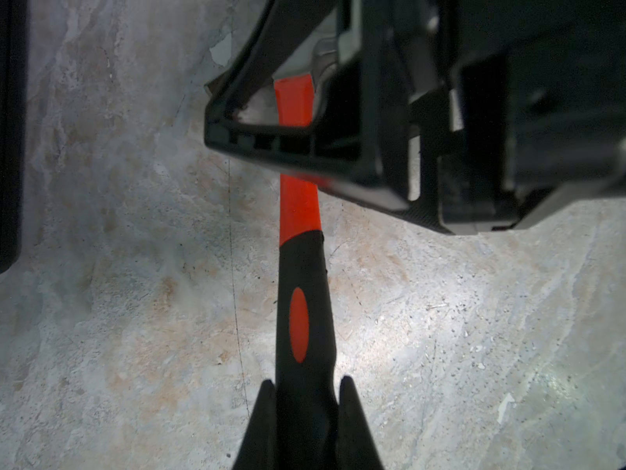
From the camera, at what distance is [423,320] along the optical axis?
0.195 m

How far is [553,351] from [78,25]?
406 mm

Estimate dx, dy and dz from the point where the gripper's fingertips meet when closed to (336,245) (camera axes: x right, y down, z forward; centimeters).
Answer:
(1.9, -4.5, 9.7)

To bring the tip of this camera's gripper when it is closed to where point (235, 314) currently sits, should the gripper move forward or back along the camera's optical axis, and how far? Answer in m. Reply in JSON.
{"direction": "forward", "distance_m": 0.098}

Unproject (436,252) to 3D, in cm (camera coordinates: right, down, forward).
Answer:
(8.9, 1.2, 19.3)

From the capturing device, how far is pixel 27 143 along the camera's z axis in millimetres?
183

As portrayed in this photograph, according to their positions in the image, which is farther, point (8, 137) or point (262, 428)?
point (8, 137)

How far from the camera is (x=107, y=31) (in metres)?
0.183

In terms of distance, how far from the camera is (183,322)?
0.191 metres

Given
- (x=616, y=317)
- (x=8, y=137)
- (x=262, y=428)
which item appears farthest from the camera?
(x=616, y=317)

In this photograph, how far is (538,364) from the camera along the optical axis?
0.198 metres

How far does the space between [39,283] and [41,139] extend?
0.097 metres

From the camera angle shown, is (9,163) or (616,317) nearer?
(9,163)

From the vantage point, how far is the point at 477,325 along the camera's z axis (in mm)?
196

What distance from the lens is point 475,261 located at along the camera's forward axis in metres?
0.194

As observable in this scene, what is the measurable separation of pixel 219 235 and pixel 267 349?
8.6cm

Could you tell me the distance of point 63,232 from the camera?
187mm

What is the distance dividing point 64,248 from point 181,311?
9.5 centimetres

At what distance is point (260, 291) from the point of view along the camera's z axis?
0.191 metres

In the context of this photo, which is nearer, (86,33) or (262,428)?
(262,428)

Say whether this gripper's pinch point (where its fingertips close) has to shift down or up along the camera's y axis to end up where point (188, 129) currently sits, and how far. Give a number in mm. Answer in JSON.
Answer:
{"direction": "up", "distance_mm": 122}

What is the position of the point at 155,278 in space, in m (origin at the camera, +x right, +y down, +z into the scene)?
(-0.116, 0.030, 0.190)

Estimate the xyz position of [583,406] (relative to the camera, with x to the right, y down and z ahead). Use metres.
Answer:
(0.204, 0.121, 0.200)

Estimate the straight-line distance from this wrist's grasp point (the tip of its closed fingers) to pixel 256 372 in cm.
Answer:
11.6

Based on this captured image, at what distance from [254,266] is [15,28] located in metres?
0.213

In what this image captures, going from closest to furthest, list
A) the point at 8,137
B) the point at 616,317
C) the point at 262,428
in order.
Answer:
1. the point at 262,428
2. the point at 8,137
3. the point at 616,317

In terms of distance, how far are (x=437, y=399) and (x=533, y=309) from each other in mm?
94
